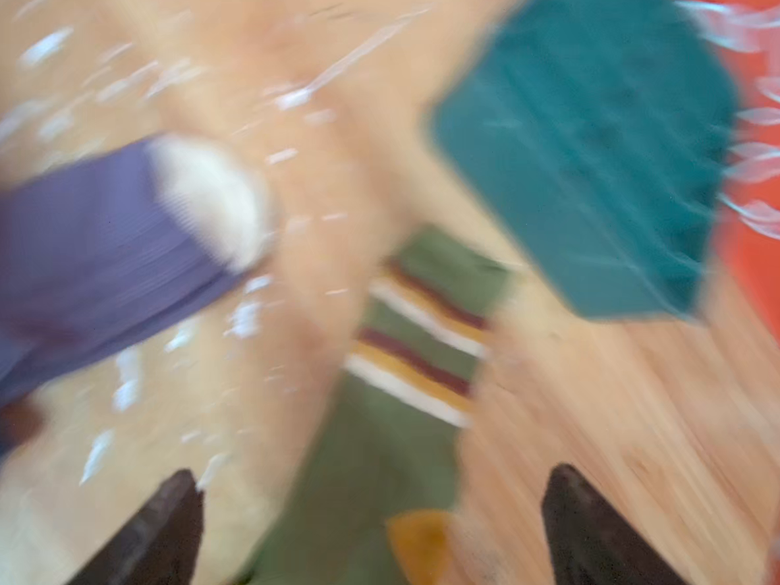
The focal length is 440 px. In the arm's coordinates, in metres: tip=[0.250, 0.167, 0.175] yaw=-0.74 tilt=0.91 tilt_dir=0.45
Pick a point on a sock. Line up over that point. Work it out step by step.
Sock: at (348, 560)
Where the gripper would land: (234, 444)
Error right in the image ≈ 0.060 m
Error up in the image ≈ -0.054 m
Image right, in the arm's axes = (cos(yaw), sin(yaw)) = (cos(-0.74), sin(-0.74)) = (0.738, -0.674)
Image up, in the arm's axes = (-sin(yaw), cos(yaw)) = (0.674, 0.738)
Move = error right · image right + error up · image up = 0.060 · (0.738, -0.674) + (-0.054) · (0.674, 0.738) = (0.008, -0.080) m
Target = tip + move = (0.250, 0.167) + (0.008, -0.080) = (0.258, 0.087) m
Length of the move = √(0.008² + (-0.080)²) = 0.080 m
Lined up before the move (within 0.02 m)? 0.080 ≥ 0.02, so no
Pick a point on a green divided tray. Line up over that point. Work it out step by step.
Green divided tray: at (585, 122)
Where the gripper would land: (234, 444)
Error right in the image ≈ 0.254 m
Error up in the image ≈ 0.226 m
Image right, in the arm's axes = (cos(yaw), sin(yaw)) = (cos(-0.74), sin(-0.74)) = (0.738, -0.674)
Image up, in the arm's axes = (-sin(yaw), cos(yaw)) = (0.674, 0.738)
Move = error right · image right + error up · image up = 0.254 · (0.738, -0.674) + 0.226 · (0.674, 0.738) = (0.340, -0.004) m
Target = tip + move = (0.250, 0.167) + (0.340, -0.004) = (0.590, 0.163) m
Length of the move = √(0.340² + (-0.004)²) = 0.340 m
Lined up before the move (within 0.02 m)? 0.340 ≥ 0.02, so no
